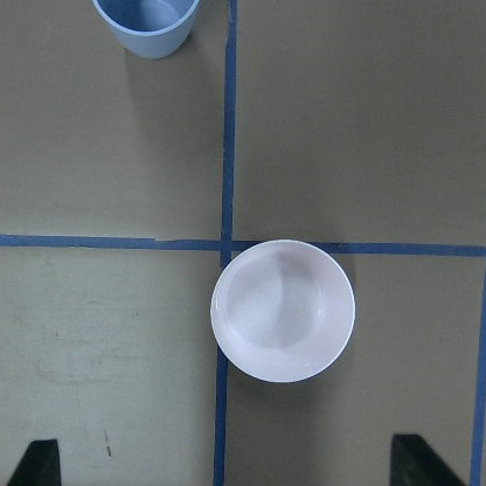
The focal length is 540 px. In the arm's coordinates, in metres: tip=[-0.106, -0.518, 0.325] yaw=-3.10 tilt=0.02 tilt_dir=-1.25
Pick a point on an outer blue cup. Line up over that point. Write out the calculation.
Outer blue cup: at (148, 7)
Spot straight below the gripper: (195, 286)
Error right in the picture: about -0.040 m
Error up in the picture: about 0.244 m
Picture right, in the arm's axes = (cos(yaw), sin(yaw)) = (cos(-3.10), sin(-3.10)) = (-0.999, -0.042)
Picture up, in the arm's axes = (-sin(yaw), cos(yaw)) = (0.042, -0.999)
Move = error right * picture right + error up * picture up = -0.040 * (-0.999, -0.042) + 0.244 * (0.042, -0.999) = (0.050, -0.242) m
Goal = tip + move = (-0.106, -0.518) + (0.050, -0.242) = (-0.056, -0.760) m
Length of the move = sqrt(0.050^2 + (-0.242)^2) = 0.247 m
Lined up to begin with (within 0.02 m)? 0.247 >= 0.02, so no
